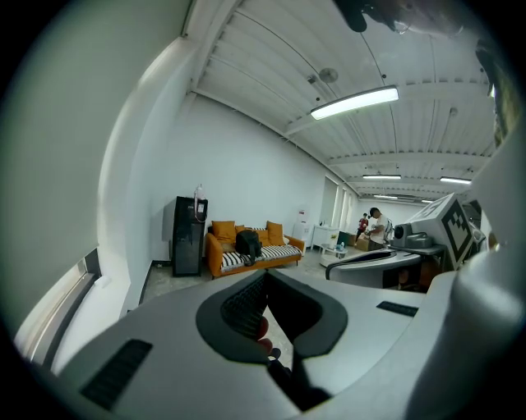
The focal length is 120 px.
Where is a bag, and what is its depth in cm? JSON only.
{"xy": [247, 243], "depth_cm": 155.9}
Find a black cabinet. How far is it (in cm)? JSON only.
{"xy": [187, 234], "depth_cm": 133.2}
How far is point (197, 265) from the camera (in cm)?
142.2
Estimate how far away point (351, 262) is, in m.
0.15
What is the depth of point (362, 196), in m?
4.72
